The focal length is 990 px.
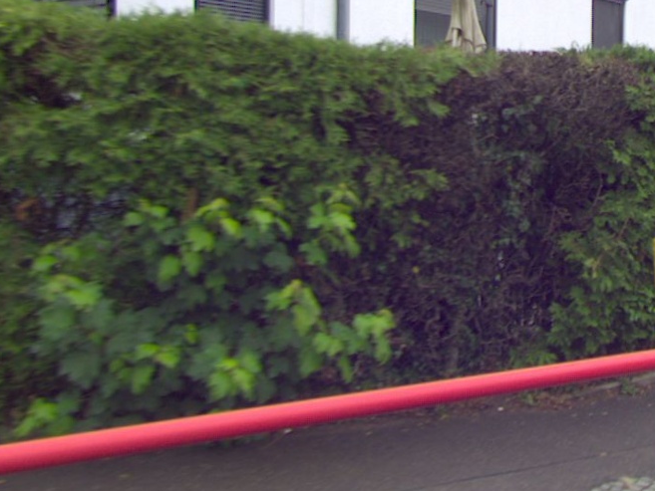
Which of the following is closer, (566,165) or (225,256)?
(225,256)

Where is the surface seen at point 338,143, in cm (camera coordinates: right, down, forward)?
(6, -49, 504)

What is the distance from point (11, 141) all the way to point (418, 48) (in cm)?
188

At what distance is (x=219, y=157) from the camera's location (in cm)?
459

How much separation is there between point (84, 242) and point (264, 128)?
896 mm

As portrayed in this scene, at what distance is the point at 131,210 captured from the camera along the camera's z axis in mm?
4439

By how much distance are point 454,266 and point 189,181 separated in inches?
57.6

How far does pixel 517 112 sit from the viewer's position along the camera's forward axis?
5.11m

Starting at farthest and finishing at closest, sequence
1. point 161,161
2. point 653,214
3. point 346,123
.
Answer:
point 653,214 → point 346,123 → point 161,161

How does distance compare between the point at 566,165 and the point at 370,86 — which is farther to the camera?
the point at 566,165

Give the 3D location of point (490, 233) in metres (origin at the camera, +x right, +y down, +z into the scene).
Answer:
(0.86, -0.06, 5.16)

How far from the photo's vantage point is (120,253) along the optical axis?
464cm

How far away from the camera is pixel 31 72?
16.1ft

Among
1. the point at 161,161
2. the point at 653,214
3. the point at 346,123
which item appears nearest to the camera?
the point at 161,161

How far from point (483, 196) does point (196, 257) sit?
5.11ft

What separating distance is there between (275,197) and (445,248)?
1.02m

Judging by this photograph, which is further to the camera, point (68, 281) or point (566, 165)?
point (566, 165)

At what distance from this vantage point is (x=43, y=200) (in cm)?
490

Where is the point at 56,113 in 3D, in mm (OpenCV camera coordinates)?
(-1126, -556, 4484)

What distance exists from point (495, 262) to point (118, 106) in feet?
7.71

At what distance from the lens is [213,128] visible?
4.55 m

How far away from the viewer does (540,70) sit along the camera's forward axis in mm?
5267

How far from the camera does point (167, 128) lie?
14.8ft
